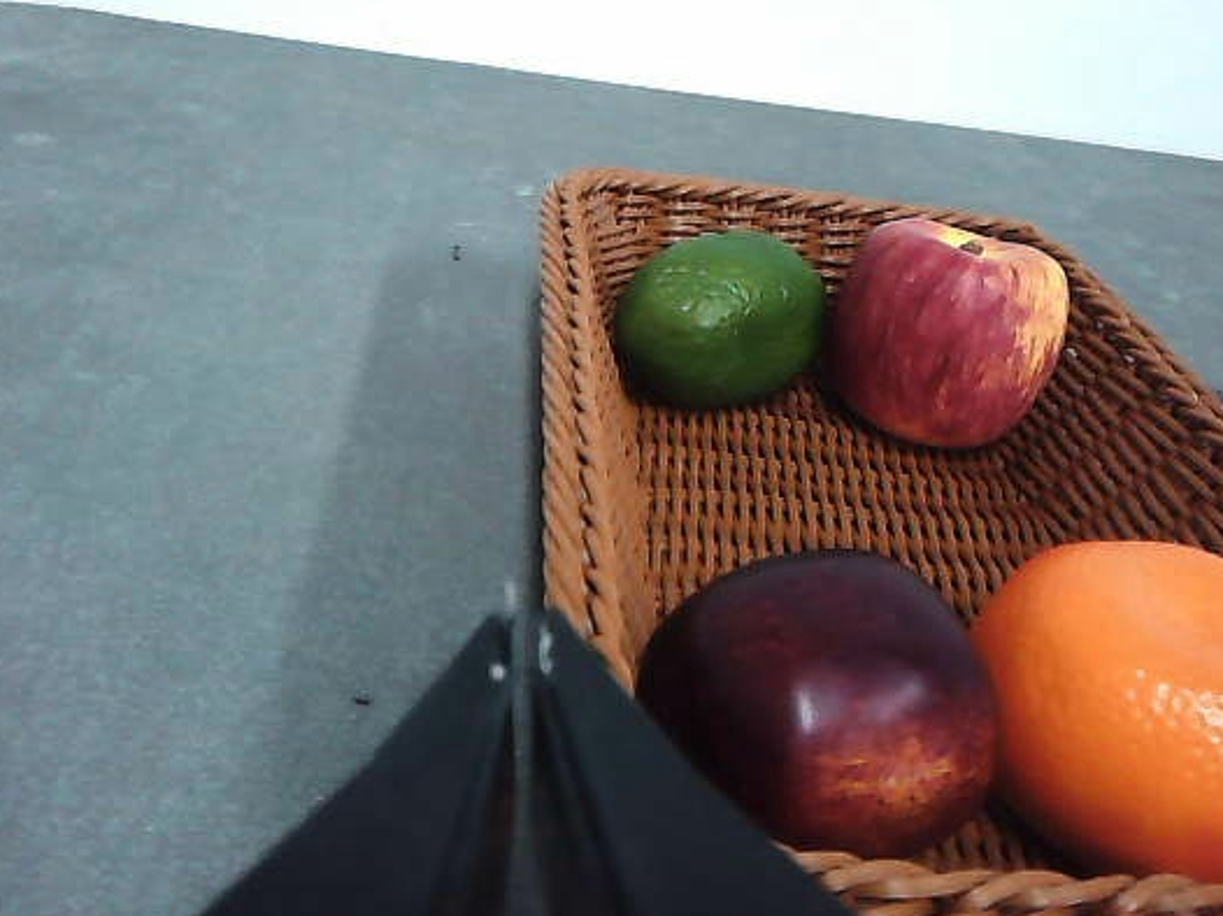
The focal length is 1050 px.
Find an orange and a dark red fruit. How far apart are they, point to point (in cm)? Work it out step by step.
Orange: pixel (1121, 705), depth ≈ 20.4 cm
Dark red fruit: pixel (824, 700), depth ≈ 19.0 cm
Difference in the image plane ≈ 6.1 cm
Depth difference = 20.4 - 19.0 = 1.4 cm
Distance = sqrt(difference in the image plane^2 + depth difference^2) = sqrt(6.1^2 + 1.4^2) = 6.3 cm
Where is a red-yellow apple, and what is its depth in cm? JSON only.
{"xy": [947, 326], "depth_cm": 32.5}
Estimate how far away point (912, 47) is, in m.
0.70
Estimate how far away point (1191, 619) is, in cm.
21.4
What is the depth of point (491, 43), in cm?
69.9
